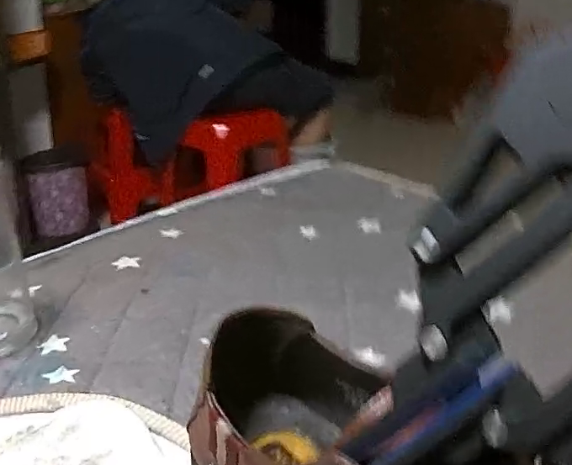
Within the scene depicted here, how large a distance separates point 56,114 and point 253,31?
843mm

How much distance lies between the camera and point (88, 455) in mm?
307

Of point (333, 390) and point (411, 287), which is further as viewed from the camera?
point (411, 287)

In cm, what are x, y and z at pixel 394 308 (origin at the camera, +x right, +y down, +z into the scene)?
(8.0, 5.4, 45.4)

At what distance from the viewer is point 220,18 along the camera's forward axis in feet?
5.979

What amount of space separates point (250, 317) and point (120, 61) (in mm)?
1827

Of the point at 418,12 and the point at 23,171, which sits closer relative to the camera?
the point at 23,171

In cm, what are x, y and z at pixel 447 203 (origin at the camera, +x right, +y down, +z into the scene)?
(4.4, -0.9, 17.1)

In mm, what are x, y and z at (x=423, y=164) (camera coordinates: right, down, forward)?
(656, -342, 2992)

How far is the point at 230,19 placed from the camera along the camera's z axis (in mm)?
1832

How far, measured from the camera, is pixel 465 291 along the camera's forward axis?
0.164m

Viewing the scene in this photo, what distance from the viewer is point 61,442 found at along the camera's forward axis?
317mm

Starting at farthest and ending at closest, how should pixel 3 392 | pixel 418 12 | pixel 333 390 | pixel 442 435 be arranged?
pixel 418 12
pixel 3 392
pixel 333 390
pixel 442 435

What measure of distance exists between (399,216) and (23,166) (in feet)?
5.837

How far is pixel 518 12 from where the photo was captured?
3.988 metres

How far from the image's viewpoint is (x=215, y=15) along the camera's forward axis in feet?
5.969

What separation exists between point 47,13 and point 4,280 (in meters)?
2.062

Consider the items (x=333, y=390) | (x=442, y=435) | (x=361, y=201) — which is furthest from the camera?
(x=361, y=201)

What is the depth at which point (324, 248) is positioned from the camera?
54.8cm

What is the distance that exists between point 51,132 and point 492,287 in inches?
91.16

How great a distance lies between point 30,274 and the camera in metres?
0.514

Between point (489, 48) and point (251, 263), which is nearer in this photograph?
point (251, 263)

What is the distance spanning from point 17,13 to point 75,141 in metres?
0.544
